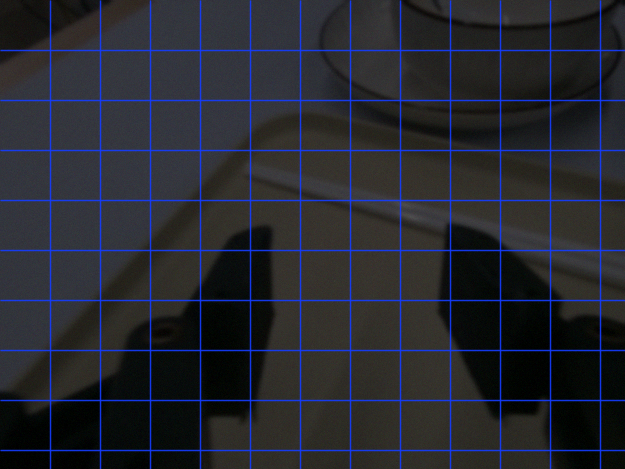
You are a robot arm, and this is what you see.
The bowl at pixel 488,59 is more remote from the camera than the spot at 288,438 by 4.8 cm.
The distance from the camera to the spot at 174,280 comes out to 19.3 cm.
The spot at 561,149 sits 22.7 cm from the camera.
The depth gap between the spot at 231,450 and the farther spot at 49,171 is 10.9 cm.
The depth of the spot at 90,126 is 28.1 cm.
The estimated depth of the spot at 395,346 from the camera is 16.5 cm.
